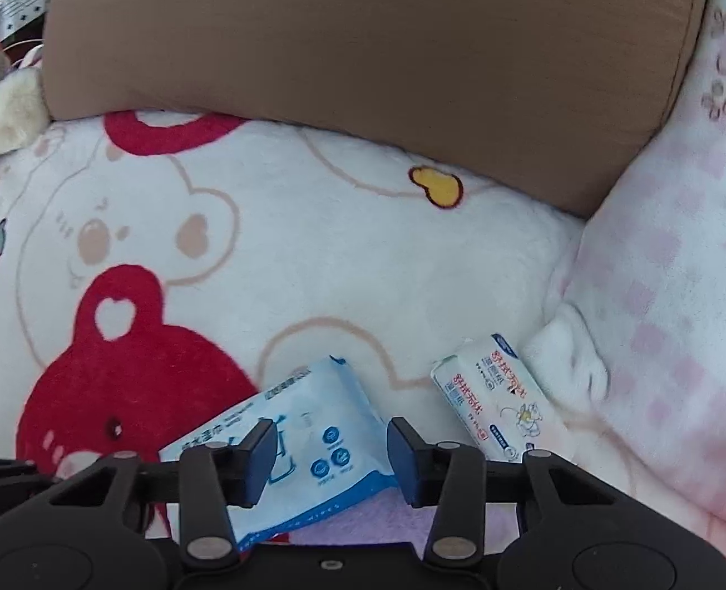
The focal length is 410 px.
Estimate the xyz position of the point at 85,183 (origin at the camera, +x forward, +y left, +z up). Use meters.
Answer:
(0.313, 0.253, 0.110)

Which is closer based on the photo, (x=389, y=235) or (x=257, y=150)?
(x=389, y=235)

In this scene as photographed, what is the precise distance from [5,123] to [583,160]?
0.567 metres

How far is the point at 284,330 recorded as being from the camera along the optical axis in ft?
0.759

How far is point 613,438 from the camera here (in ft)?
0.612

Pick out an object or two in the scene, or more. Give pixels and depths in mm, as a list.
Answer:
- bear blanket (236, 262): 254 mm

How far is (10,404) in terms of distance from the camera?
8.49 inches

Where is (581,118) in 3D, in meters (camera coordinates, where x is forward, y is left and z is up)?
(0.191, -0.121, 0.099)

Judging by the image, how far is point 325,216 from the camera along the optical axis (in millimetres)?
262

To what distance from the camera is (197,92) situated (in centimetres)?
29.9

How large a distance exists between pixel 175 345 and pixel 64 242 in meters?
0.167

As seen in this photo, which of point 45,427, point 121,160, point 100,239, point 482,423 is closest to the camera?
point 482,423

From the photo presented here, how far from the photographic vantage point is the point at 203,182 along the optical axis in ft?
0.946

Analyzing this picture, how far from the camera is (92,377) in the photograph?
22.5 cm

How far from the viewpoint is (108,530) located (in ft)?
0.163

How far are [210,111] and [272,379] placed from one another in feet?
0.806

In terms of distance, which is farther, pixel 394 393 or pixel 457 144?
pixel 457 144

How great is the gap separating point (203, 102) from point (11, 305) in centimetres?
24.0
